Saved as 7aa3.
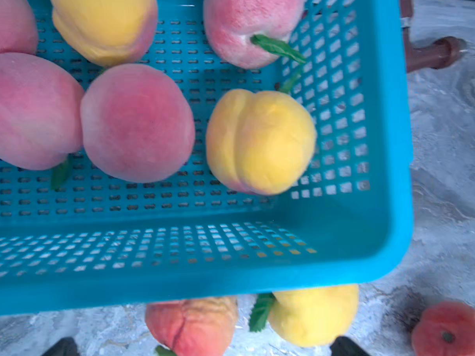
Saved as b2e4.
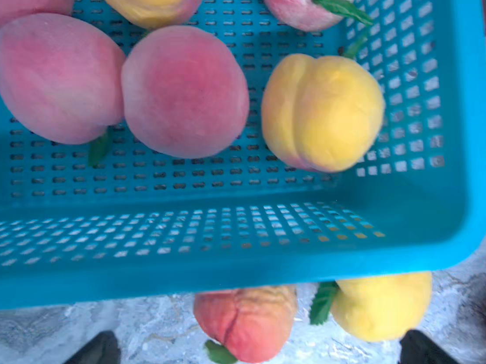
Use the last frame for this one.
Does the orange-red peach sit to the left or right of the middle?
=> left
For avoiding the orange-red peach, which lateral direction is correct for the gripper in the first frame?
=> right
